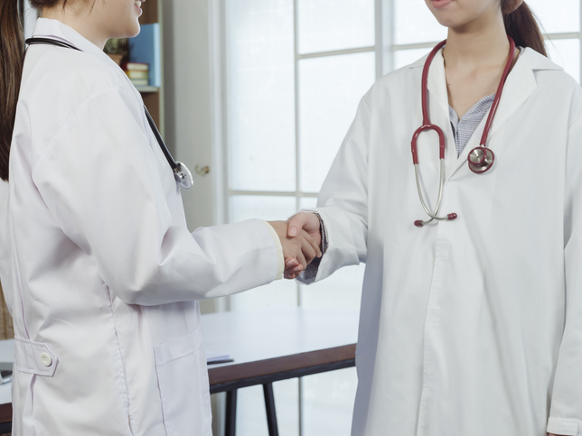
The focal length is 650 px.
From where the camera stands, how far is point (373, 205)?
4.14 feet

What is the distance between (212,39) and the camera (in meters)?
3.00

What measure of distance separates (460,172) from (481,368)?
343mm

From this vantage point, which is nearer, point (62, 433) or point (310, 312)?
point (62, 433)

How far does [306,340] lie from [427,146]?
0.88 metres

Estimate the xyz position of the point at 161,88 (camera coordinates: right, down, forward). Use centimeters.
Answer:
(-60, -60, 301)

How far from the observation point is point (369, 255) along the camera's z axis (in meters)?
1.29

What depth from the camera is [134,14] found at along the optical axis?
110cm

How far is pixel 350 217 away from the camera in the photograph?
130 centimetres

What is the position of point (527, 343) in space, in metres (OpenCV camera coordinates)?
(0.41, 0.22, 1.11)

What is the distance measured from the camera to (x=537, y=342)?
1.11 meters

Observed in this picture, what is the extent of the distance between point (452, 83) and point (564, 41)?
1.06 metres

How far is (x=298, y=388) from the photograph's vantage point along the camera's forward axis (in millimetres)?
2879

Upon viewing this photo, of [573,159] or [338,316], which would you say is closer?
[573,159]

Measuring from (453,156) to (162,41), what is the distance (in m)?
2.25

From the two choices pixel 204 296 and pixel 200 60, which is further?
pixel 200 60

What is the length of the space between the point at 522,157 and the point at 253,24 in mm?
2061

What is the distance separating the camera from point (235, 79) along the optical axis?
3039 millimetres

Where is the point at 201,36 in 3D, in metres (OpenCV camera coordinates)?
(-0.41, -0.84, 3.01)

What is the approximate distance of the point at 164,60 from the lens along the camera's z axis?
10.4ft

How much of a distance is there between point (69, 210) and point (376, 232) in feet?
1.93

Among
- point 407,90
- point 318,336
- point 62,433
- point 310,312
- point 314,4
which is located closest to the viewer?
point 62,433

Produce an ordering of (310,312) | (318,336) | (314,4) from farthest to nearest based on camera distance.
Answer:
1. (314,4)
2. (310,312)
3. (318,336)
